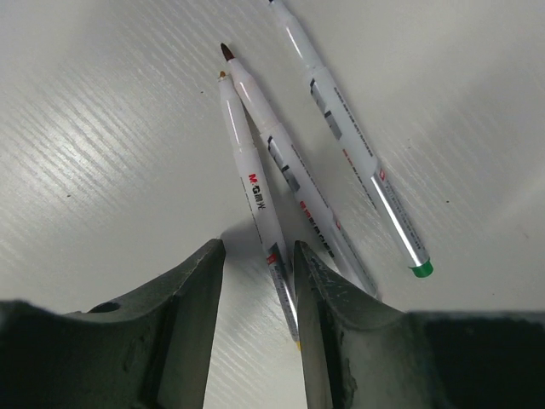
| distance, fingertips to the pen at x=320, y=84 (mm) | 71 |
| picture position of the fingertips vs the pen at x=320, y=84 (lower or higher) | lower |
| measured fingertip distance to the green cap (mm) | 67 |
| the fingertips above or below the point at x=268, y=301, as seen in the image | above |
